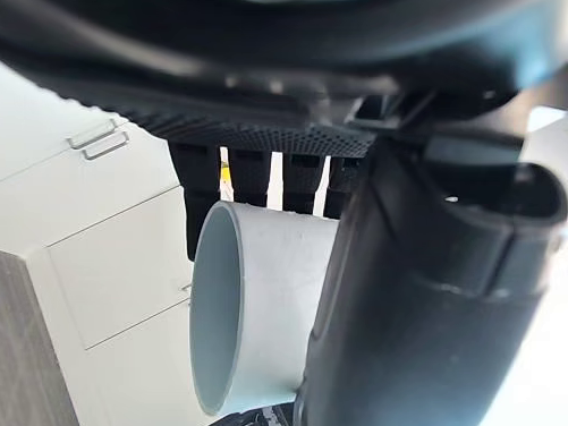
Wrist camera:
Next, the distance between pixel <48, 150> and pixel <20, 65>. Report lengths in cm. Leave out the unit.
105.8

Camera distance of pixel <277, 245>, in cm? Leave out the unit.
10.2

What is the depth value of pixel <472, 378>, in cm? Leave out the unit.
5.3

Okay, pixel <48, 150> versus pixel <325, 371>: which one's closer to the camera?
pixel <325, 371>

Along the viewing direction, how far away is pixel <168, 20>, in cm? Leave out the unit.
4.5

Please determine how far apart pixel <325, 371> and pixel <277, 245> are. Report lengths in cm. Leave out the unit.
4.4

Pixel <181, 167> is how far from the camera, in cm? Leave out the unit.
13.2

